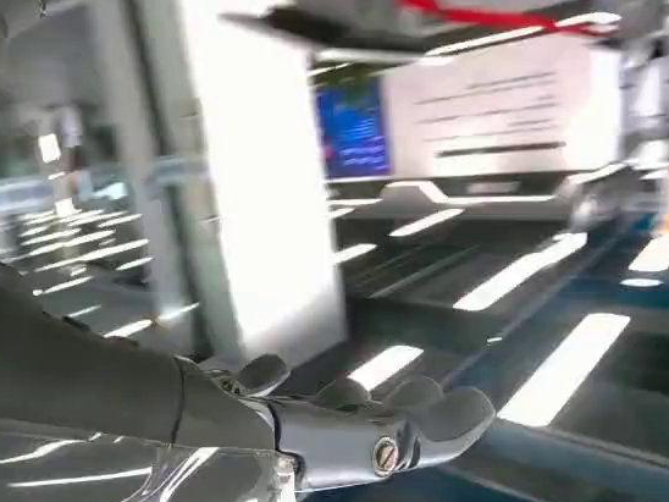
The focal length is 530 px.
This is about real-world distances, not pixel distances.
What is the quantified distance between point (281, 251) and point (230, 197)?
567 millimetres

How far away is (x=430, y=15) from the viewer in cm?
160.9

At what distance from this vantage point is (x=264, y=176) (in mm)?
3527

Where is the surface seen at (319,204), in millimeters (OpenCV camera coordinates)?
(-110, -343, 3932)

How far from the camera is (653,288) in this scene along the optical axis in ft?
13.006

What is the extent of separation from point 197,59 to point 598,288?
11.185 feet

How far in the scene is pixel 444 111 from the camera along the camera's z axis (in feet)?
26.149

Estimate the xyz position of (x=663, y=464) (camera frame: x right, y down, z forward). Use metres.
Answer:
(1.286, 0.835, 2.006)

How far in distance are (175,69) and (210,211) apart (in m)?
0.879

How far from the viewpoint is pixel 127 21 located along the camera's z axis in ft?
11.127

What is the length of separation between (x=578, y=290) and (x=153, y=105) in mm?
3437

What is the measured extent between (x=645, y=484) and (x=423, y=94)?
6922 millimetres

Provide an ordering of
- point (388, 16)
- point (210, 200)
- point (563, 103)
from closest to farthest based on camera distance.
point (388, 16), point (210, 200), point (563, 103)

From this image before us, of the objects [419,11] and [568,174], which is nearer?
[419,11]

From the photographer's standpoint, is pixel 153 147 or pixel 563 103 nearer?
pixel 153 147

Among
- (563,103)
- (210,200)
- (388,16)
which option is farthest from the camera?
(563,103)

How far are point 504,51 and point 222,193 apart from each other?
545.1 centimetres

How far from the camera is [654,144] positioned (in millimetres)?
1537

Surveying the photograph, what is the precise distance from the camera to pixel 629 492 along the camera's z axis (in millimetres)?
2099

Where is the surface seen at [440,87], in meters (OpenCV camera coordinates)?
(1.588, -2.455, 7.909)

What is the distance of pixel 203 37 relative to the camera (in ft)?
10.339

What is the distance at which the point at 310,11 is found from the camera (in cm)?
118.5

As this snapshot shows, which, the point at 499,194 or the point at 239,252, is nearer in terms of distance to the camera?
the point at 239,252
